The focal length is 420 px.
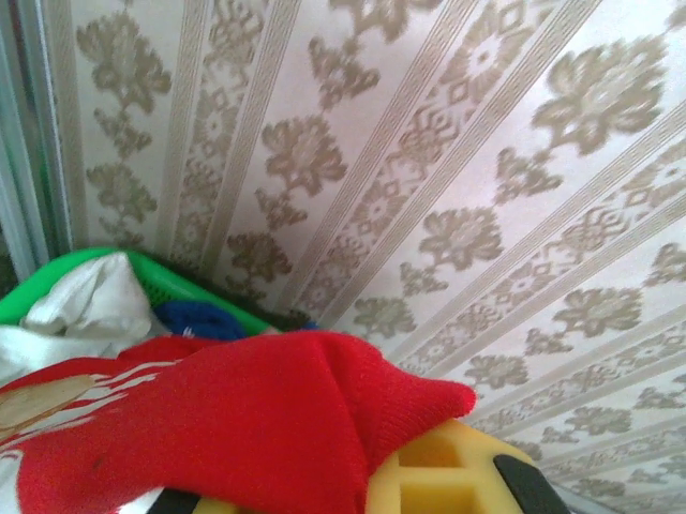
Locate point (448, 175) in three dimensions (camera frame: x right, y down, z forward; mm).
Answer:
(73, -59, 299)

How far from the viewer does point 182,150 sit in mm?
340

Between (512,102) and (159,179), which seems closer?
(512,102)

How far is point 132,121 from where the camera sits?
33.2 cm

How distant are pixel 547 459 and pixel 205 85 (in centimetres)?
61.2

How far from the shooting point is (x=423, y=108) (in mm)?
269

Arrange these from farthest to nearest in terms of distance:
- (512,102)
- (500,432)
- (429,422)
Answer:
1. (500,432)
2. (512,102)
3. (429,422)

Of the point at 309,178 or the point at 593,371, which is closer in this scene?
the point at 309,178

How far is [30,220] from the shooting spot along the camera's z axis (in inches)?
15.85

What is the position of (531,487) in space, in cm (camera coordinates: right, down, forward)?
(2.5, 3.1, 5.6)

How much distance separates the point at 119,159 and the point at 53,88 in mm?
68

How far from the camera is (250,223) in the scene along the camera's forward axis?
1.254ft

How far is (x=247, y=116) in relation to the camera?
30.4 centimetres

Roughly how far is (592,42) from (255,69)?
0.201 m

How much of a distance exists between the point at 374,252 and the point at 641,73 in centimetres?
22.1

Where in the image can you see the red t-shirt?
[214, 429]

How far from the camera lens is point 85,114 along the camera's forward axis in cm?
33.7

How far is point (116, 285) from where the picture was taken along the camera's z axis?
1.249 feet
